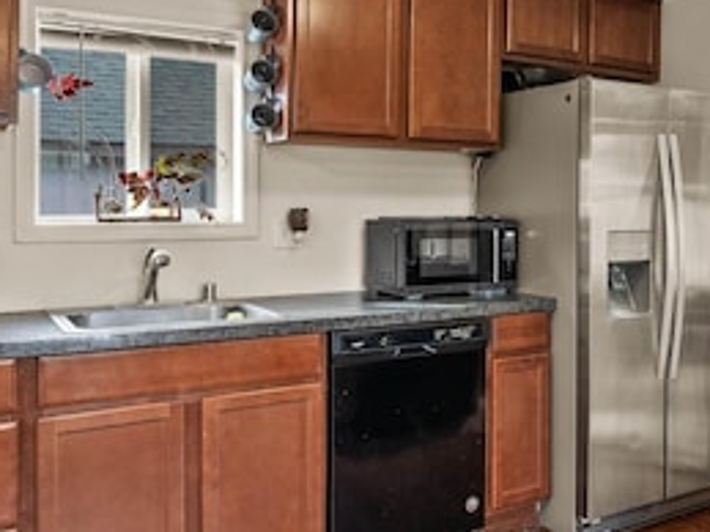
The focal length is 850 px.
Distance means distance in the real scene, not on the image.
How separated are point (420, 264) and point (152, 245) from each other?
1.01m

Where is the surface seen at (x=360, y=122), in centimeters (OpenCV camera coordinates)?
(3, -55, 323)

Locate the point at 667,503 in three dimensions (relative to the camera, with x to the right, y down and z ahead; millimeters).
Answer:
(1293, 974, 3411)

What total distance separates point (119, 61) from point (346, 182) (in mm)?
995

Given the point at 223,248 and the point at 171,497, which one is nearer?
the point at 171,497

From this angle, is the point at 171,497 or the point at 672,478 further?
the point at 672,478

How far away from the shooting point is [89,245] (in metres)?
3.21

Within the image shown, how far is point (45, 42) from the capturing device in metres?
3.18

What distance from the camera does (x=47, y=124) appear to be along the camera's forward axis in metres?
3.22

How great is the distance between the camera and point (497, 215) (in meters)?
3.70

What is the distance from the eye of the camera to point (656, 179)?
3265 mm

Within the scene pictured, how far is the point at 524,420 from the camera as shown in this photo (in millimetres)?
3354

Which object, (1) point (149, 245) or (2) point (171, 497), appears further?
(1) point (149, 245)

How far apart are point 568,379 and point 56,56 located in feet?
7.45

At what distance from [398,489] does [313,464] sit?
0.35m

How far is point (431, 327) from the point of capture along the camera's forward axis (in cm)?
312

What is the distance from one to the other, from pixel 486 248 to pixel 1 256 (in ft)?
5.78

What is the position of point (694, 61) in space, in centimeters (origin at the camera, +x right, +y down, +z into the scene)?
(162, -97, 378)

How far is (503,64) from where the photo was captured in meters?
3.59

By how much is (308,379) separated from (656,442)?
1.48 meters

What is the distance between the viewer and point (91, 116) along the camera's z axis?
3287mm
